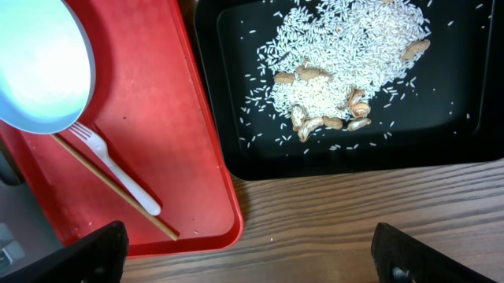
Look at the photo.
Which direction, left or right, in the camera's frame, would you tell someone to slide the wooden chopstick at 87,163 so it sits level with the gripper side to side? right
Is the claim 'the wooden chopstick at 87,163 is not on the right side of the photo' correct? yes
